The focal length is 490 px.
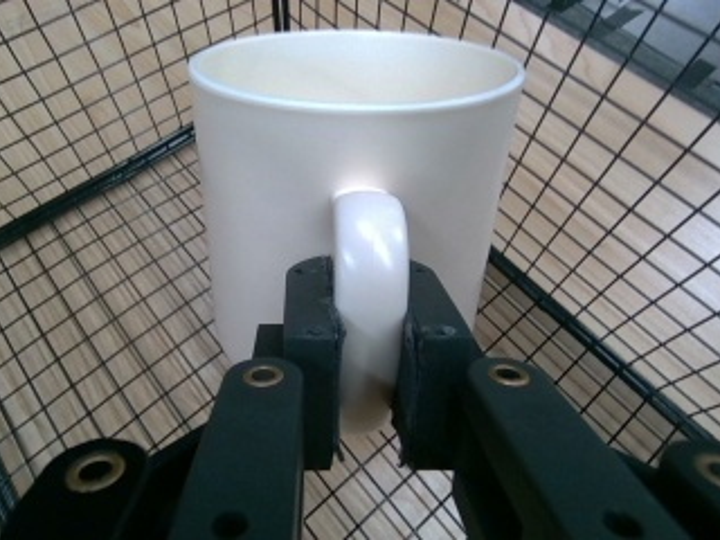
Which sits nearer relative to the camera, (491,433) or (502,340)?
(491,433)

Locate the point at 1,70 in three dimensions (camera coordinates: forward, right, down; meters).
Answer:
(0.262, -0.206, -0.115)

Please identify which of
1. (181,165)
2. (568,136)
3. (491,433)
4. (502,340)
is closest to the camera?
(491,433)

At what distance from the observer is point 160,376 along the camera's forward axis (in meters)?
0.181

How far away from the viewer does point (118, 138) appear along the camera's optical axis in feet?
0.786

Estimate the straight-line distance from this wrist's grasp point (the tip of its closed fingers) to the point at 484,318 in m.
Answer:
0.105

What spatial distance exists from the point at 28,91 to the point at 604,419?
323 mm

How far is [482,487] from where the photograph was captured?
0.071m

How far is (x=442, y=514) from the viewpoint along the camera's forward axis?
0.165m

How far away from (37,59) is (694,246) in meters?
0.357

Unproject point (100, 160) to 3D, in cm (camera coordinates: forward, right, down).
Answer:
(23.1, -12.9, -5.4)

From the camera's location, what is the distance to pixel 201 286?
0.659ft

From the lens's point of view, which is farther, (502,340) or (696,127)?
(696,127)

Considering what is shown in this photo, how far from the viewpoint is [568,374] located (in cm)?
19.5

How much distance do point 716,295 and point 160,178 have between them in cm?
25.2

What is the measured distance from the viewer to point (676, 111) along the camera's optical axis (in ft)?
0.902

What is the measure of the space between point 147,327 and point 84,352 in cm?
2.6

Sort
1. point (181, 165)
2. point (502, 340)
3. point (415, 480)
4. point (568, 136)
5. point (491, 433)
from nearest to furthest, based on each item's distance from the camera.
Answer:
point (491, 433)
point (415, 480)
point (502, 340)
point (181, 165)
point (568, 136)

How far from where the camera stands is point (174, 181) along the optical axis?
22.8 centimetres

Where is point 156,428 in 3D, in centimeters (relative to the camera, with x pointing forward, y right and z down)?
(17.1, -7.4, 5.8)

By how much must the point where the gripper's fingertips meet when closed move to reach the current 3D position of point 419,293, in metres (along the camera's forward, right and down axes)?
(-0.025, 0.012, -0.002)

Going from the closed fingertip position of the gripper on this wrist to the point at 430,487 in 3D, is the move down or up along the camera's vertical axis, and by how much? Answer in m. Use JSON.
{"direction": "down", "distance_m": 0.068}

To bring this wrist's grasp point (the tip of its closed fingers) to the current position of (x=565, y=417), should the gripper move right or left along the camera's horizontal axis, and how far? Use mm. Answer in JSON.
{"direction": "right", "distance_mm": 27}

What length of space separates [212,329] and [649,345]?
0.174 m

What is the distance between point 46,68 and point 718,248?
35.7 cm

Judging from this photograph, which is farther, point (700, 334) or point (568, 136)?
point (568, 136)

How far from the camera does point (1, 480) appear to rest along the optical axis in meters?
0.157
